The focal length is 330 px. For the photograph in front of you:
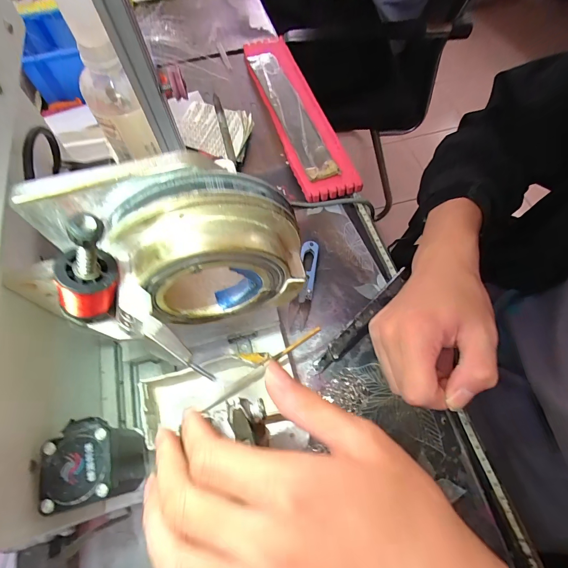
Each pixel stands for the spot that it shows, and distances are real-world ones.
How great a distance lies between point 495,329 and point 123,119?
0.394 meters

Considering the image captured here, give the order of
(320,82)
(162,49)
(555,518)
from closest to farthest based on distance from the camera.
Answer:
(555,518) → (162,49) → (320,82)

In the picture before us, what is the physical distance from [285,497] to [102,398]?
245mm

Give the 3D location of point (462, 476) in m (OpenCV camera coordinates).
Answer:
(0.155, 0.167, 0.288)

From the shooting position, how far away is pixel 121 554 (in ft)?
0.891

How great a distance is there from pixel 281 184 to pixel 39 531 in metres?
0.390

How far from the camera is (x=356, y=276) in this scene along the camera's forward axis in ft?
1.223

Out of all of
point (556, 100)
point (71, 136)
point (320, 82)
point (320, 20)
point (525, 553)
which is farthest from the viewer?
point (320, 82)

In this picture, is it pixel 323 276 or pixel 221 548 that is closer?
pixel 221 548

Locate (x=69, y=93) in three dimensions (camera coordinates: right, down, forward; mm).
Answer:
(-303, -270, 470)

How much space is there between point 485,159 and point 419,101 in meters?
0.577

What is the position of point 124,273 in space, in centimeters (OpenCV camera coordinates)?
(-8.6, -0.6, 17.9)

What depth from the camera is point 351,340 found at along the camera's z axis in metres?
0.331

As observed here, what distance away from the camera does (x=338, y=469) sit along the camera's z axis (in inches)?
5.52

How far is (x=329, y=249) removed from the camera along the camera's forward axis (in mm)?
392

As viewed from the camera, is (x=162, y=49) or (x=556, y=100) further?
(x=162, y=49)

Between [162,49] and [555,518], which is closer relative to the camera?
[555,518]

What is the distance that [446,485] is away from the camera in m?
0.284

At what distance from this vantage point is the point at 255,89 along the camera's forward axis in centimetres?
50.6

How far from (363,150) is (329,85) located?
651mm

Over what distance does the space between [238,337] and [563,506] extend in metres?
0.393

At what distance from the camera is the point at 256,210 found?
7.05 inches

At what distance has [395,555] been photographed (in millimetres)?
129
